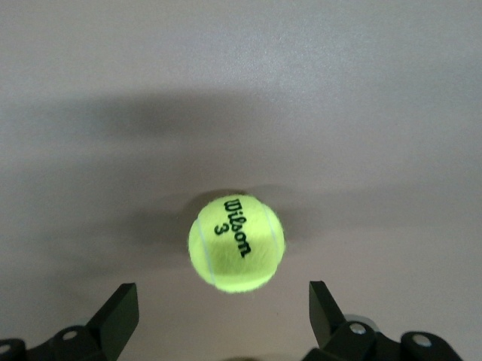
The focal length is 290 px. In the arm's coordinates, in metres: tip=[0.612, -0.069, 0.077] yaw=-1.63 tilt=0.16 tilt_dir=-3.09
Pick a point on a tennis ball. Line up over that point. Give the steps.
Tennis ball: pixel (236, 237)
Where the gripper would land: (224, 266)
Offset right in the picture ≈ 0.009 m
Offset up in the picture ≈ 0.019 m
Picture right, in the arm's axes = (cos(yaw), sin(yaw)) = (cos(-1.63), sin(-1.63)) = (-0.059, -0.998)
Picture up, in the arm's axes = (-sin(yaw), cos(yaw)) = (0.998, -0.059)
Move = offset right * picture right + offset up * picture up = 0.009 * (-0.059, -0.998) + 0.019 * (0.998, -0.059) = (0.018, -0.010) m
New position = tip + move = (0.612, -0.069) + (0.018, -0.010) = (0.630, -0.079) m
Length of the move = sqrt(0.018^2 + (-0.010)^2) = 0.021 m
Already lined up (within 0.02 m)? 0.021 >= 0.02, so no
